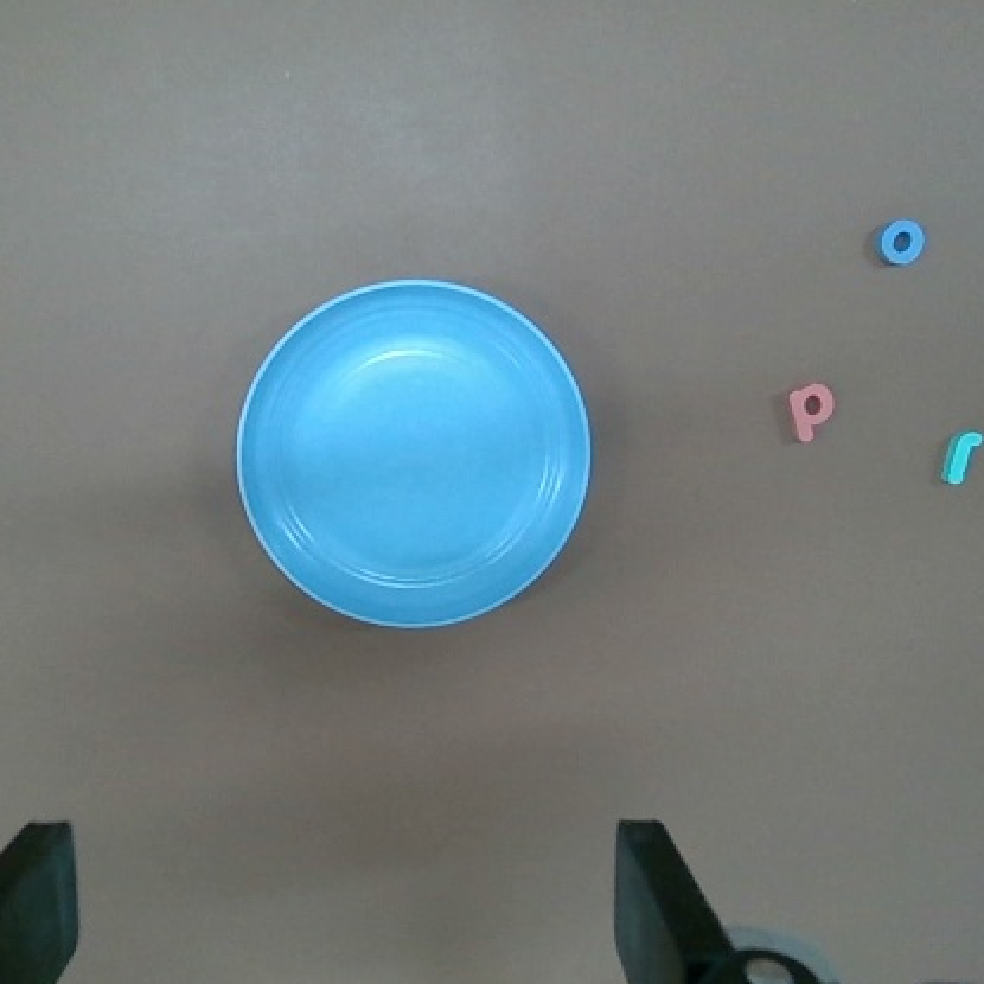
**Question:** how far forward must the claw go to be level with the blue plate @ column 411, row 454
Reply in plain English.
**Answer:** Roughly 37.2 centimeters.

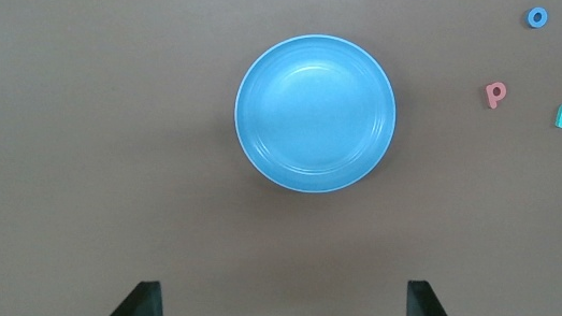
**Question:** how far forward must the claw go to be level with the blue plate @ column 316, row 113
Reply in plain English.
**Answer:** Roughly 37.1 centimeters.

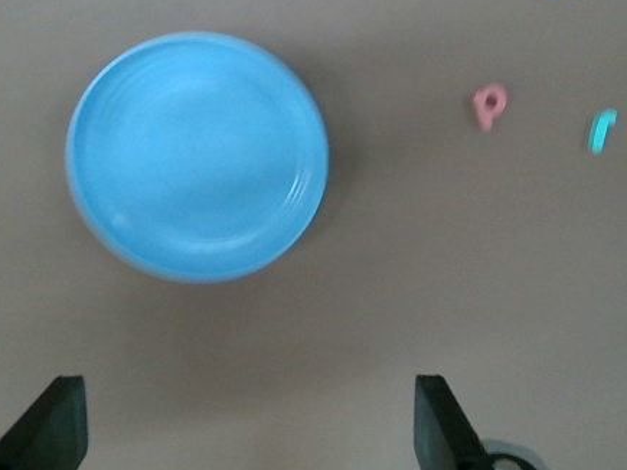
**Question:** how far forward must the claw go to be level with the blue plate @ column 196, row 156
Reply in plain English.
**Answer:** Roughly 28.8 centimeters.

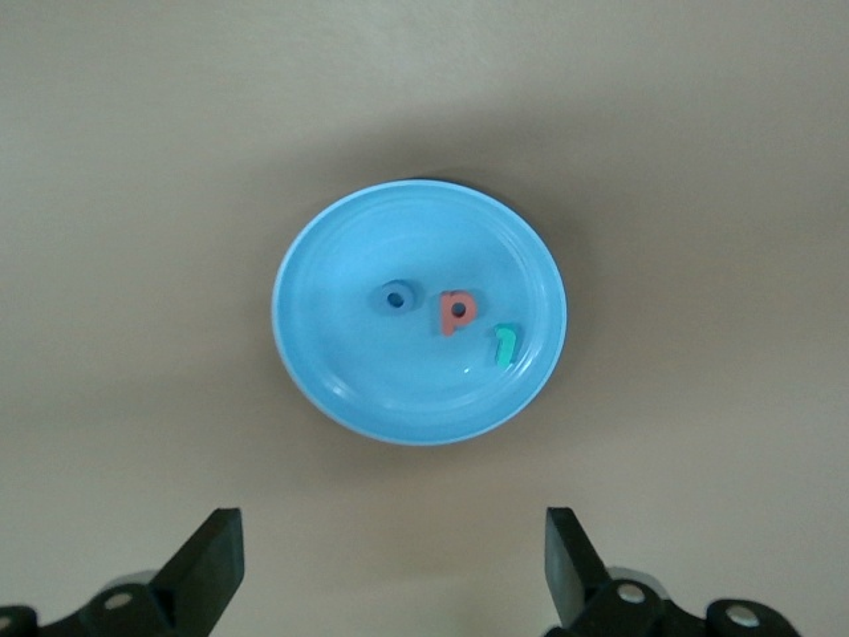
**Question:** how far forward must the claw go to be level with the blue plate @ column 319, row 358
Reply in plain English.
**Answer:** Roughly 20.8 centimeters.

